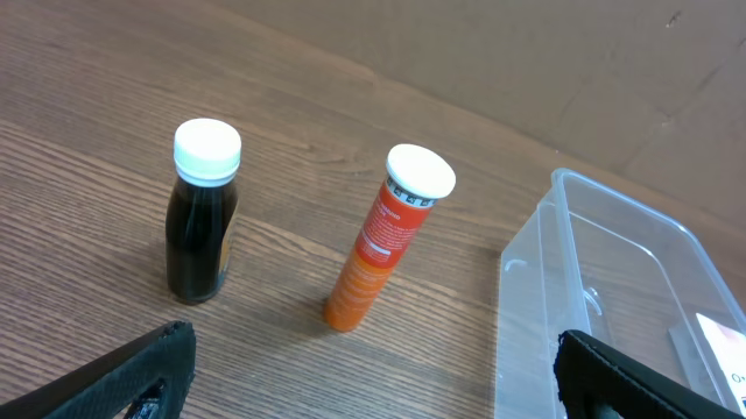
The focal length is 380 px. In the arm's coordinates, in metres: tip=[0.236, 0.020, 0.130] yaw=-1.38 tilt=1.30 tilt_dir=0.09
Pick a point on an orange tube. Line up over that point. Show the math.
Orange tube: at (421, 180)
Where the gripper would land: below the picture
Offset right in the picture ≈ 0.024 m
Offset up in the picture ≈ 0.083 m
Picture right, in the arm's axes = (cos(yaw), sin(yaw)) = (cos(-1.38), sin(-1.38)) = (0.190, -0.982)
Picture up, in the arm's axes = (-sin(yaw), cos(yaw)) = (0.982, 0.190)
Move = offset right × picture right + offset up × picture up = 0.024 × (0.190, -0.982) + 0.083 × (0.982, 0.190) = (0.086, -0.008) m
New position = tip + move = (0.236, 0.020) + (0.086, -0.008) = (0.322, 0.012) m
Distance to move = √(0.086² + (-0.008)²) = 0.086 m
Lined up before moving (within 0.02 m)? 0.086 ≥ 0.02, so no
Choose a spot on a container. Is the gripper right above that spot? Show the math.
Container: at (610, 275)
Where the gripper would land: below the picture
Offset right in the picture ≈ 0.287 m
Offset up in the picture ≈ 0.181 m
Picture right, in the arm's axes = (cos(yaw), sin(yaw)) = (cos(-1.38), sin(-1.38)) = (0.190, -0.982)
Picture up, in the arm's axes = (-sin(yaw), cos(yaw)) = (0.982, 0.190)
Move = offset right × picture right + offset up × picture up = 0.287 × (0.190, -0.982) + 0.181 × (0.982, 0.190) = (0.232, -0.247) m
New position = tip + move = (0.236, 0.020) + (0.232, -0.247) = (0.468, -0.227) m
Distance to move = √(0.232² + (-0.247)²) = 0.339 m
Lined up (within 0.02 m)? 0.339 ≥ 0.02, so no
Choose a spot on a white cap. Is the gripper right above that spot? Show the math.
White cap: at (205, 139)
Where the gripper would land: below the picture
Offset right in the picture ≈ -0.071 m
Offset up in the picture ≈ 0.103 m
Picture right, in the arm's axes = (cos(yaw), sin(yaw)) = (cos(-1.38), sin(-1.38)) = (0.190, -0.982)
Picture up, in the arm's axes = (-sin(yaw), cos(yaw)) = (0.982, 0.190)
Move = offset right × picture right + offset up × picture up = -0.071 × (0.190, -0.982) + 0.103 × (0.982, 0.190) = (0.088, 0.089) m
New position = tip + move = (0.236, 0.020) + (0.088, 0.089) = (0.324, 0.109) m
Distance to move = √(0.088² + 0.089²) = 0.125 m
Lined up (within 0.02 m)? 0.125 ≥ 0.02, so no
